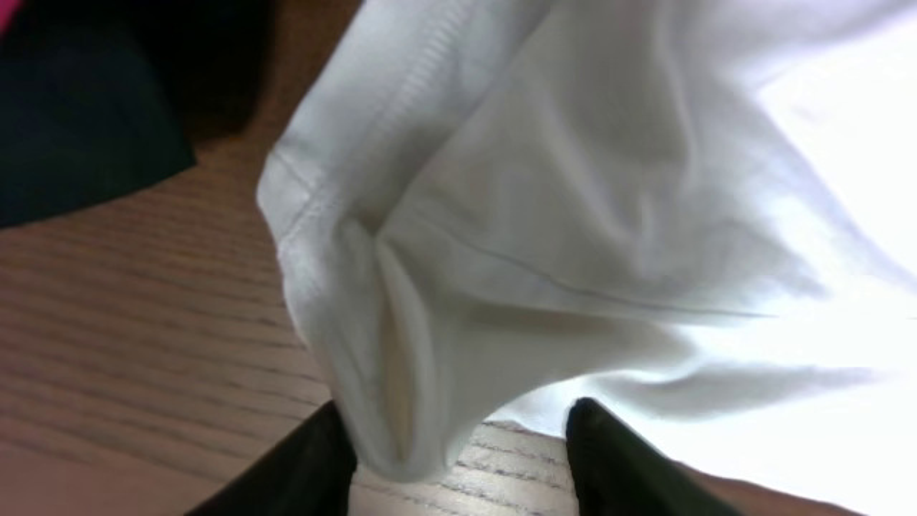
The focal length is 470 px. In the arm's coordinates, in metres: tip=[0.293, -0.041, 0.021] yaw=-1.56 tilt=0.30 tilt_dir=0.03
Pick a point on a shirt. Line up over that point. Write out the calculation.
Shirt: pixel (394, 387)
Going straight down, the gripper lands at: (457, 380)
Error right in the image ≈ -0.015 m
Error up in the image ≈ -0.001 m
Image right, in the arm's axes = (cos(yaw), sin(yaw)) = (cos(-1.56), sin(-1.56)) = (0.011, -1.000)
Image up, in the arm's axes = (-sin(yaw), cos(yaw)) = (1.000, 0.011)
Move = error right × image right + error up × image up = -0.015 × (0.011, -1.000) + (-0.001) × (1.000, 0.011) = (-0.001, 0.015) m
Goal = tip + move = (0.293, -0.041) + (-0.001, 0.015) = (0.292, -0.026) m
Length of the move = √((-0.001)² + 0.015²) = 0.015 m
Already lined up (within 0.02 m)? 0.015 < 0.02, so yes
